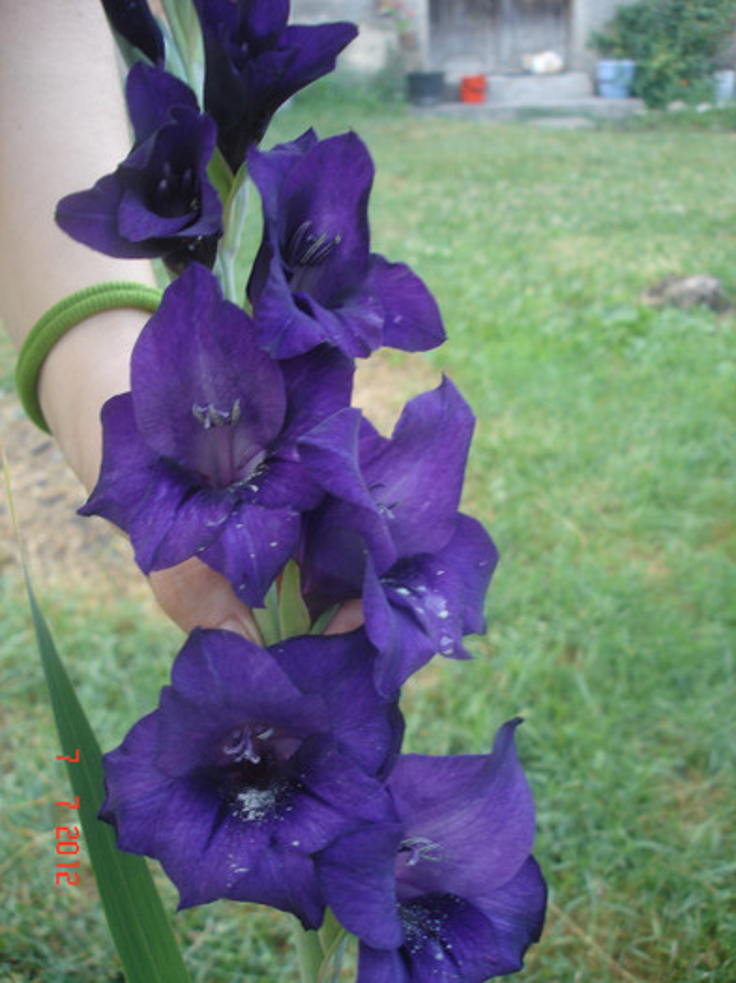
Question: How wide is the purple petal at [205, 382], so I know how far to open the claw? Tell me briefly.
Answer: Width-wise, the purple petal at [205, 382] comes in at 1.7 inches.

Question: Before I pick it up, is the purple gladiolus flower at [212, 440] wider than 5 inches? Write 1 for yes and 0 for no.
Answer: 0

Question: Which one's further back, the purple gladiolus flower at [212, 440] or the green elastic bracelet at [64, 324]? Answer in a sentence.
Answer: As for the purple gladiolus flower at [212, 440] and the green elastic bracelet at [64, 324], the farther away is the green elastic bracelet.

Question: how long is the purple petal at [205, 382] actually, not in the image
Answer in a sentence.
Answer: A ruler laid along the purple petal at [205, 382] would read about 2.5 inches.

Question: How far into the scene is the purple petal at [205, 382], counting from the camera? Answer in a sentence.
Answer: The z-distance from the camera to the purple petal at [205, 382] is 16.9 inches.

